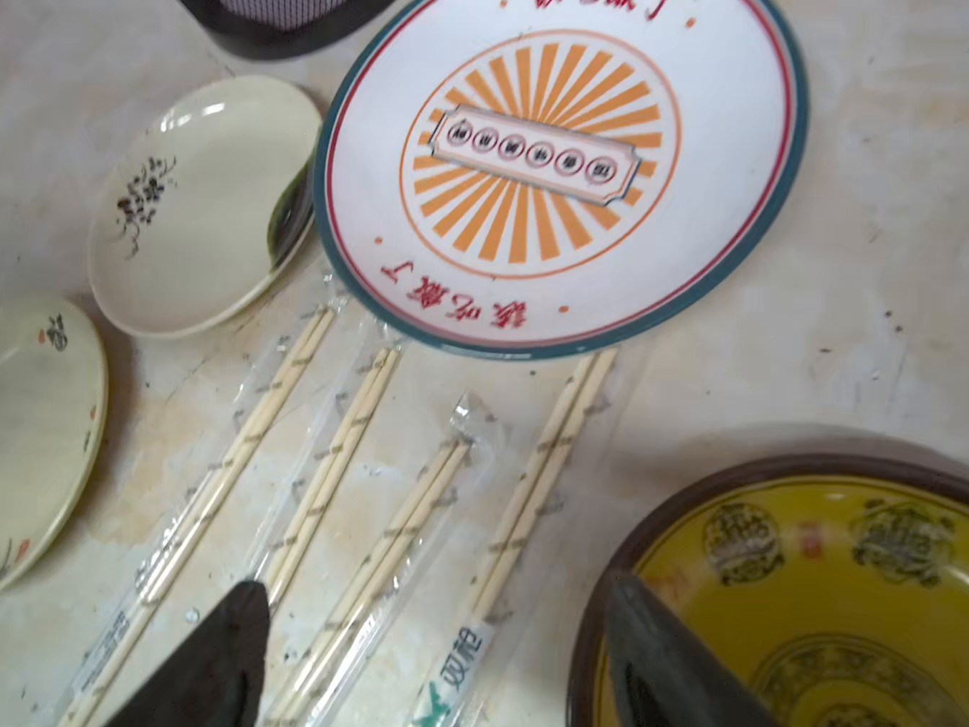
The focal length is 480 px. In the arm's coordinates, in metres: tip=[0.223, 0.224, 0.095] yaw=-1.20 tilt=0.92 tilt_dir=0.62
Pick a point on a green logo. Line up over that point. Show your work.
Green logo: at (436, 713)
Where the gripper would land: (510, 600)
Gap right in the picture ≈ -0.028 m
Gap up in the picture ≈ -0.033 m
Picture right, in the arm's axes = (cos(yaw), sin(yaw)) = (cos(-1.20), sin(-1.20)) = (0.362, -0.932)
Picture up, in the arm's axes = (-sin(yaw), cos(yaw)) = (0.932, 0.362)
Move = gap right × picture right + gap up × picture up = -0.028 × (0.362, -0.932) + (-0.033) × (0.932, 0.362) = (-0.041, 0.014) m
Target = tip + move = (0.223, 0.224) + (-0.041, 0.014) = (0.182, 0.238) m
Length of the move = √((-0.041)² + 0.014²) = 0.043 m
Already lined up (within 0.02 m)? 0.043 ≥ 0.02, so no
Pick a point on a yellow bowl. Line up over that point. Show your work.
Yellow bowl: at (855, 591)
Where the gripper would land: (510, 600)
Gap right in the picture ≈ 0.102 m
Gap up in the picture ≈ 0.004 m
Picture right, in the arm's axes = (cos(yaw), sin(yaw)) = (cos(-1.20), sin(-1.20)) = (0.362, -0.932)
Picture up, in the arm's axes = (-sin(yaw), cos(yaw)) = (0.932, 0.362)
Move = gap right × picture right + gap up × picture up = 0.102 × (0.362, -0.932) + 0.004 × (0.932, 0.362) = (0.041, -0.094) m
Target = tip + move = (0.223, 0.224) + (0.041, -0.094) = (0.264, 0.130) m
Length of the move = √(0.041² + (-0.094)²) = 0.103 m
Already lined up (within 0.02 m)? 0.103 ≥ 0.02, so no
